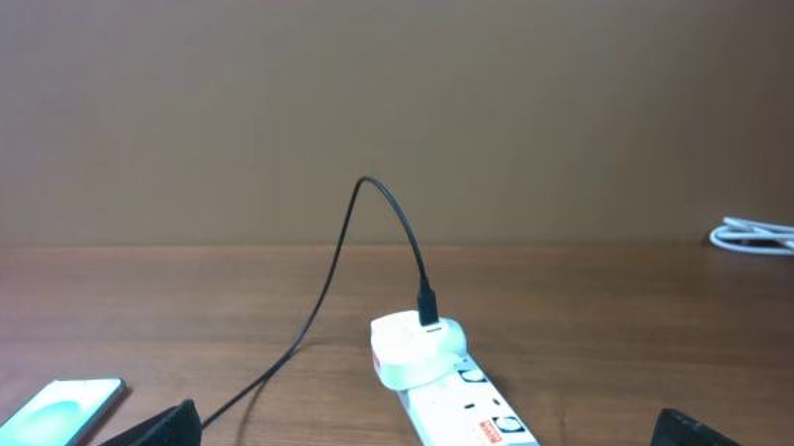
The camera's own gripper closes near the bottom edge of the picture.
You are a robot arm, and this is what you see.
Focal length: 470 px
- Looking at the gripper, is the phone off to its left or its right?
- Left
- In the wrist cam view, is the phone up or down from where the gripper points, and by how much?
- Down 0.187 meters
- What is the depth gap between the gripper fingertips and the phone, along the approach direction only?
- ~0.178 meters
